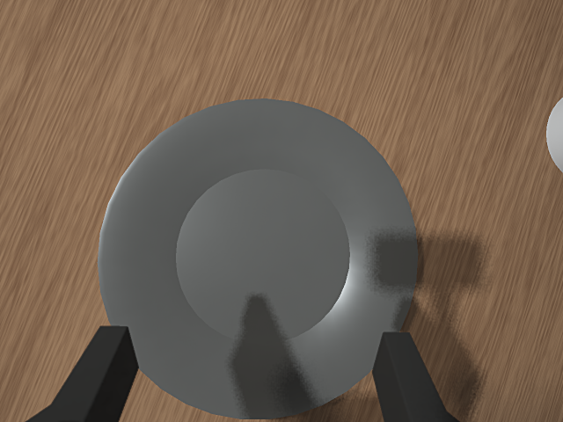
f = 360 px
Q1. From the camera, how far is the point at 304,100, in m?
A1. 0.247 m

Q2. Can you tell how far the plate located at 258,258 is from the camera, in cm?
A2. 23.7 cm

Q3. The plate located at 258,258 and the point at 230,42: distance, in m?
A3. 0.146 m

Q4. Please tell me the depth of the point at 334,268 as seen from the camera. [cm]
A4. 24.4 cm

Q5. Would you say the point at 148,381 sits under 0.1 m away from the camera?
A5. No

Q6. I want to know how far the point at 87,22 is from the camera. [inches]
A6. 9.0 in

